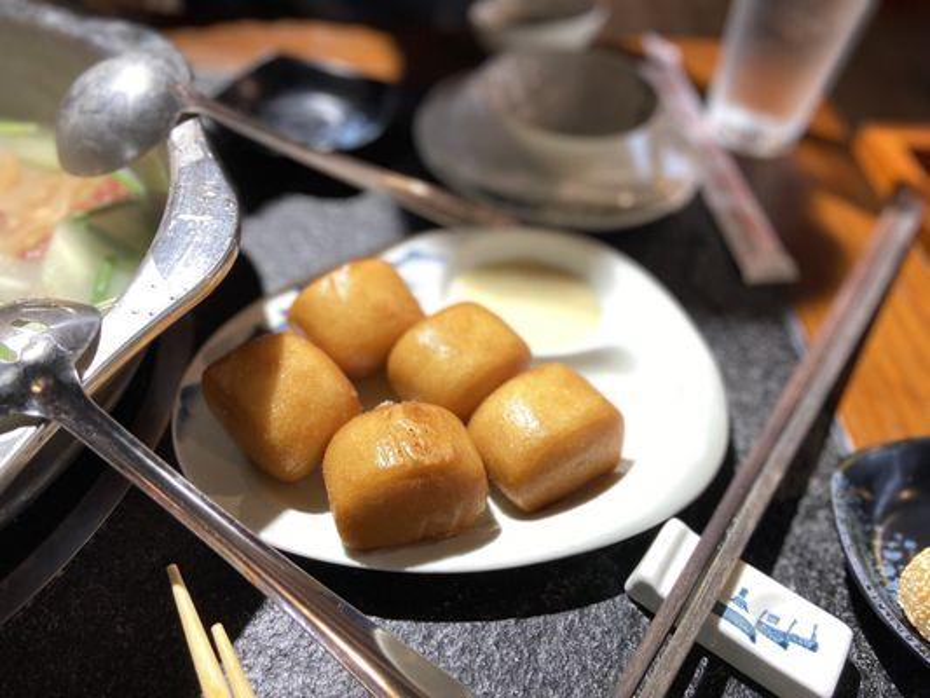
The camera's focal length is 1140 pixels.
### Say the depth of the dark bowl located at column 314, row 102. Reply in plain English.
Measured from the camera, the dark bowl located at column 314, row 102 is 578 millimeters away.

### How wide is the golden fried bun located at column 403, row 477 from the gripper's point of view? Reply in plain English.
The real-world width of the golden fried bun located at column 403, row 477 is close to 50 millimeters.

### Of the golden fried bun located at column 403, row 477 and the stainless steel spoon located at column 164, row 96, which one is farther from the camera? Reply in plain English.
In this photo, of the stainless steel spoon located at column 164, row 96 and the golden fried bun located at column 403, row 477, the more distant one is the stainless steel spoon.

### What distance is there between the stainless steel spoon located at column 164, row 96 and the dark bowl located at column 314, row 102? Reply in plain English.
The distance of the stainless steel spoon located at column 164, row 96 from the dark bowl located at column 314, row 102 is about 156 millimeters.

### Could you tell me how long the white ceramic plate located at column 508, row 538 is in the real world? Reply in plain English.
The estimated length of the white ceramic plate located at column 508, row 538 is 192 millimeters.

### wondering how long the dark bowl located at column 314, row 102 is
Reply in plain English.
The actual length of the dark bowl located at column 314, row 102 is close to 85 millimeters.

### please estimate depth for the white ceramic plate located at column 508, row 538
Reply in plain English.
The white ceramic plate located at column 508, row 538 sits 376 millimeters from the camera.

